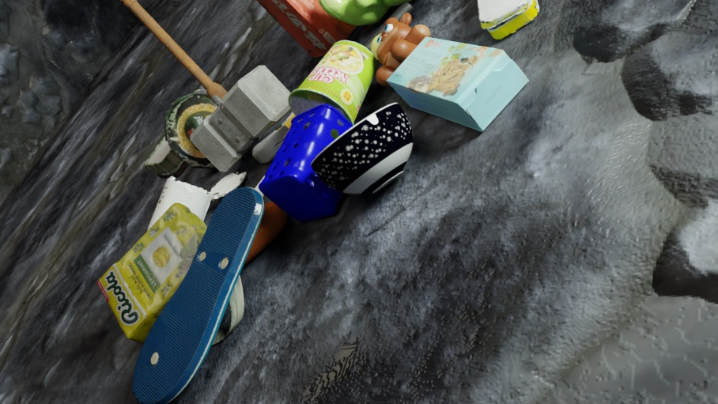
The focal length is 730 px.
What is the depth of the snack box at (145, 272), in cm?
104.0
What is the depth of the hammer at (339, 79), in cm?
108.3
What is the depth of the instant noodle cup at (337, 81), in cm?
98.9
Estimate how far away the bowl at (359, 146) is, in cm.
81.1
